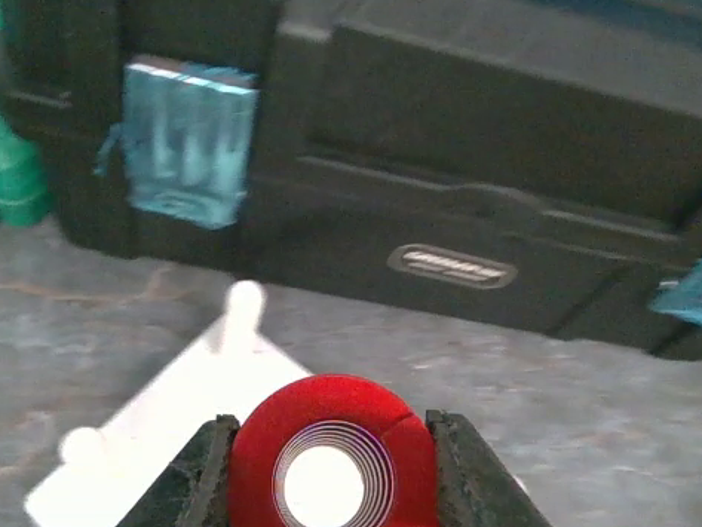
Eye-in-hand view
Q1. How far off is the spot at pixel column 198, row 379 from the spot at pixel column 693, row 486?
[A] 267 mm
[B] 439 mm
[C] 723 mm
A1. [A]

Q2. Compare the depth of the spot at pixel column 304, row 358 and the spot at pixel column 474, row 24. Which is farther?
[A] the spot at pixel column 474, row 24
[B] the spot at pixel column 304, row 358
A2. [B]

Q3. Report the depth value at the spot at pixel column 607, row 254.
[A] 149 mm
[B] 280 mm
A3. [B]

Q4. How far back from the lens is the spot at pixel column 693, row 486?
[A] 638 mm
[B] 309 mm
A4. [B]

